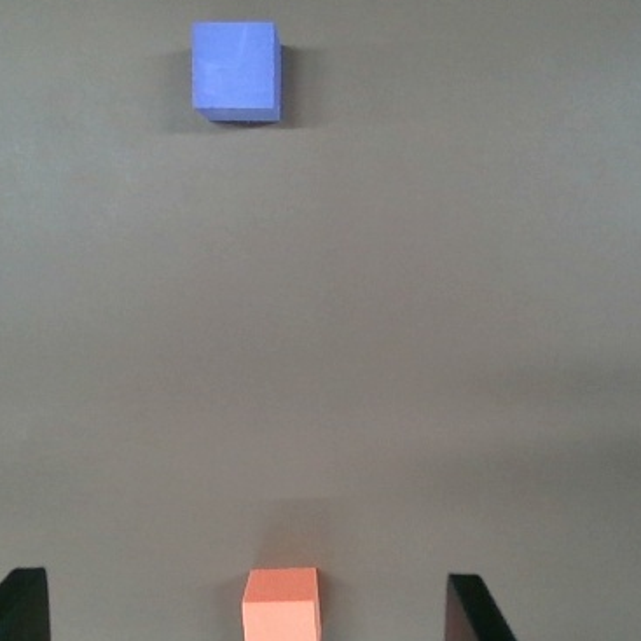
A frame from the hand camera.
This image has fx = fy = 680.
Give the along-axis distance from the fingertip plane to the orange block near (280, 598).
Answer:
Around 0.38 m.
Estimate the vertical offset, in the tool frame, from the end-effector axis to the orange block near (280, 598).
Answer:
0.20 m down.
